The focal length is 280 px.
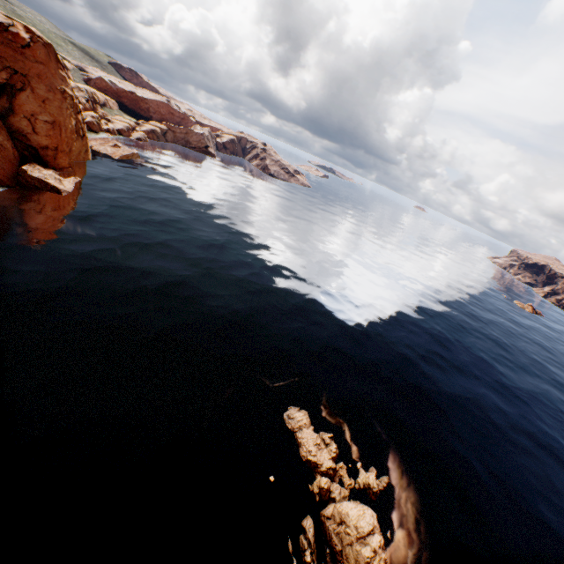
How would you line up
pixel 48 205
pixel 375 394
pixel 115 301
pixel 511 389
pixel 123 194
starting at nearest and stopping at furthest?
1. pixel 115 301
2. pixel 375 394
3. pixel 48 205
4. pixel 511 389
5. pixel 123 194

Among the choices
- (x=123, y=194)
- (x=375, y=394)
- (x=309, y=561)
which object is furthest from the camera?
(x=123, y=194)

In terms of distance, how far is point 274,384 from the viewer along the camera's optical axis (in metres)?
27.4

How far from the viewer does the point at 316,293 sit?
47.2m

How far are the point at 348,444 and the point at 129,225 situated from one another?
41601 mm

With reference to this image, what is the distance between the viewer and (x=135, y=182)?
59.4 m

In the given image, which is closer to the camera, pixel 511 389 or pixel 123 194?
pixel 511 389

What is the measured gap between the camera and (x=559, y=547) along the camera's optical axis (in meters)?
24.0

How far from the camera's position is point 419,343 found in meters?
45.9

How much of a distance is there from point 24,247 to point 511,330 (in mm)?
94435

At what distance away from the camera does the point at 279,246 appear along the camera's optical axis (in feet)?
195

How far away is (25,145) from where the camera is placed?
44031 mm

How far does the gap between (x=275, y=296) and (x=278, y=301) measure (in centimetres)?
123

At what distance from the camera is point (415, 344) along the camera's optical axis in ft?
148

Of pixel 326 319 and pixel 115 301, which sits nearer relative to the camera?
pixel 115 301

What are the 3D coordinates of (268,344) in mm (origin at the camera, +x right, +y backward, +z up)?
(-1553, -32062, -7064)

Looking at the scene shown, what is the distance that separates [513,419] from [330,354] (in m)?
26.8

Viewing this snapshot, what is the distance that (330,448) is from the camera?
75.5ft

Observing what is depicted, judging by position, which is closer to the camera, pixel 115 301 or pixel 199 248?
pixel 115 301

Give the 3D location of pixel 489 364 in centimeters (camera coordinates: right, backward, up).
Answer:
(3604, -4897, -1431)

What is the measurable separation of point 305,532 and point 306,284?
34814 mm

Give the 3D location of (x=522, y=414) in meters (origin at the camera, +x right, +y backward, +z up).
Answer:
(33.53, -39.38, -18.52)

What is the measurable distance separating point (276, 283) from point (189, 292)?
1466 centimetres
